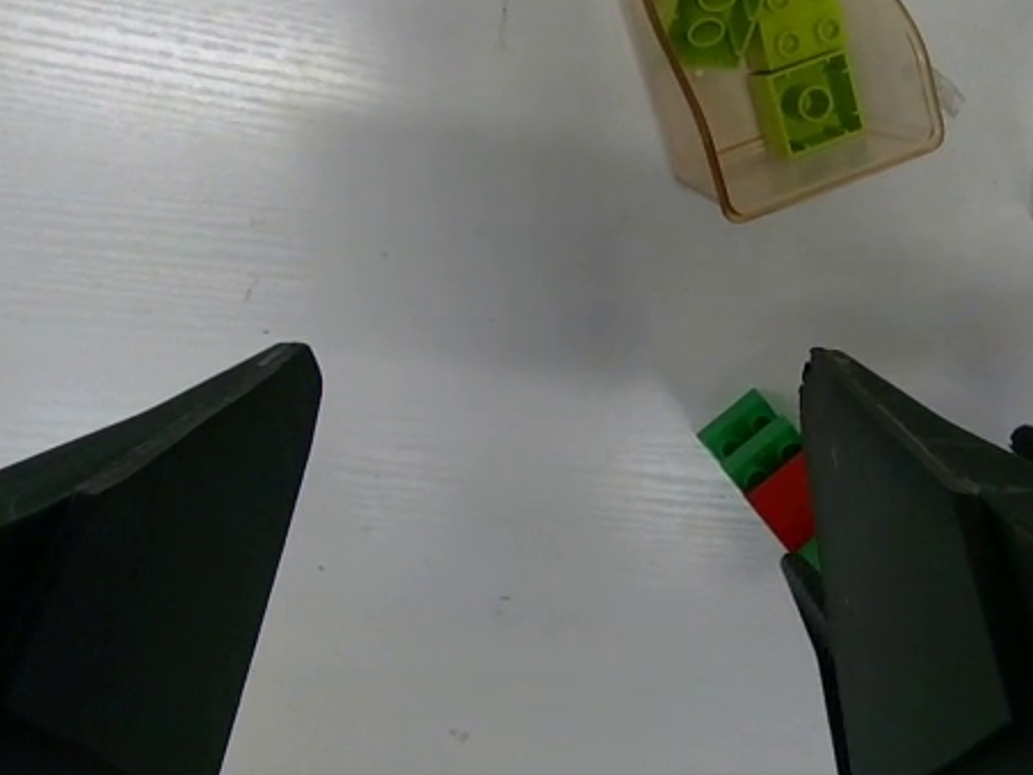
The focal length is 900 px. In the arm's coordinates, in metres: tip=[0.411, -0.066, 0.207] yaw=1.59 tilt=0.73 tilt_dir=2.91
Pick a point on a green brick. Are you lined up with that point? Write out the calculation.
Green brick: at (803, 101)
Spot straight below the gripper: (456, 222)
Offset right in the picture: about 0.127 m
Offset up in the picture: about 0.045 m
Picture right, in the arm's axes = (cos(yaw), sin(yaw)) = (cos(1.59), sin(1.59)) = (-0.019, 1.000)
Picture up, in the arm's axes = (-sin(yaw), cos(yaw)) = (-1.000, -0.019)
Move = offset right * picture right + offset up * picture up = 0.127 * (-0.019, 1.000) + 0.045 * (-1.000, -0.019) = (-0.047, 0.126) m
New position = tip + move = (0.411, -0.066) + (-0.047, 0.126) = (0.364, 0.060) m
Distance to move = sqrt((-0.047)^2 + 0.126^2) = 0.134 m
Lined up (within 0.02 m)? 0.134 >= 0.02, so no
